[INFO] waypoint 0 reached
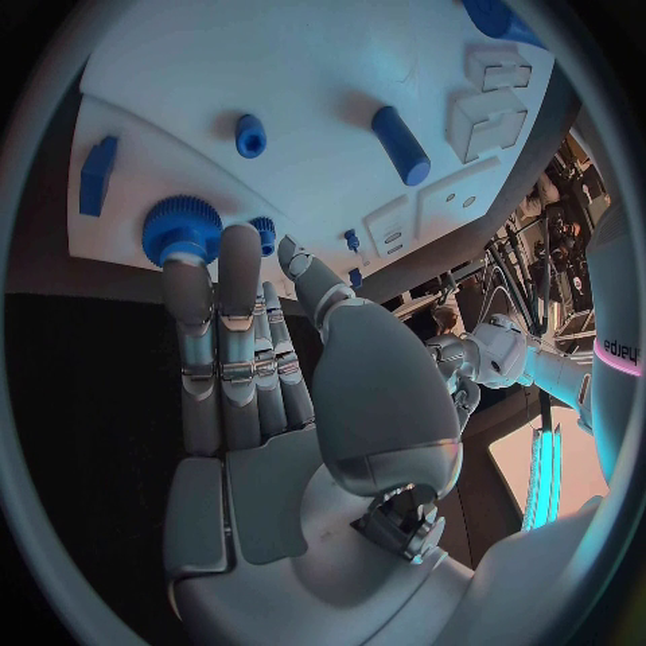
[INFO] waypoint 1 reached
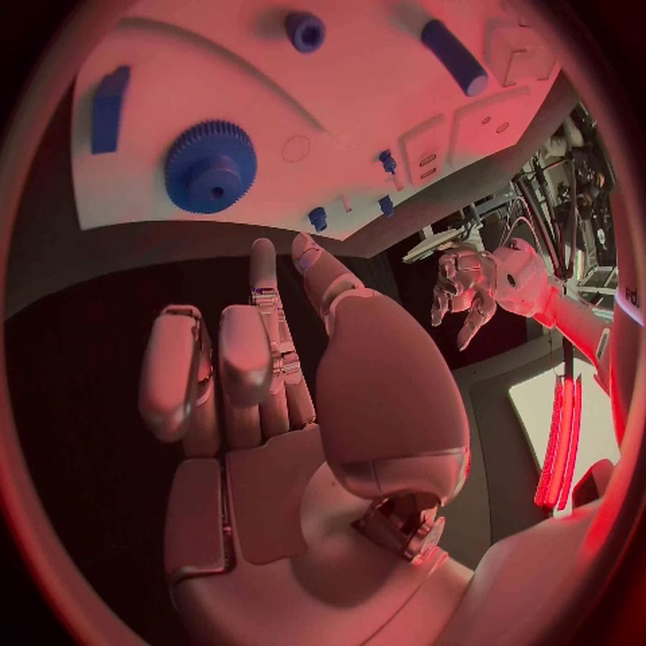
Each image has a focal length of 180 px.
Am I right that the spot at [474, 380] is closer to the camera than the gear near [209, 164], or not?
No.
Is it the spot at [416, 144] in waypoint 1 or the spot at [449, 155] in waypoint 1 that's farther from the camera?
The spot at [449, 155] in waypoint 1.
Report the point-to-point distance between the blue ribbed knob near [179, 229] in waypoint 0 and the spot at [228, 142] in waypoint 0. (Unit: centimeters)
5.9 cm.
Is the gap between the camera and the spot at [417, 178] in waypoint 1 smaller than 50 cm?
Yes.
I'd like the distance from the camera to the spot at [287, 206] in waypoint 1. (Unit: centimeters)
18.4 cm.
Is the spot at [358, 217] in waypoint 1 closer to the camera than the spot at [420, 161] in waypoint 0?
No.
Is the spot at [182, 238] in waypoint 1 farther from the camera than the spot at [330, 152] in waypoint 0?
Yes.
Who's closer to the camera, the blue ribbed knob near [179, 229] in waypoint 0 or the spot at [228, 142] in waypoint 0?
The spot at [228, 142] in waypoint 0.
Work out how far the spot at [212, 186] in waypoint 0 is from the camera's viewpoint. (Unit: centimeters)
9.0 cm.
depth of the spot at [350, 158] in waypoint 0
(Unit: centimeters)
10.1 cm.
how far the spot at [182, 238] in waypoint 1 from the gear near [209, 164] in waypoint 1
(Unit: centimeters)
10.2 cm.
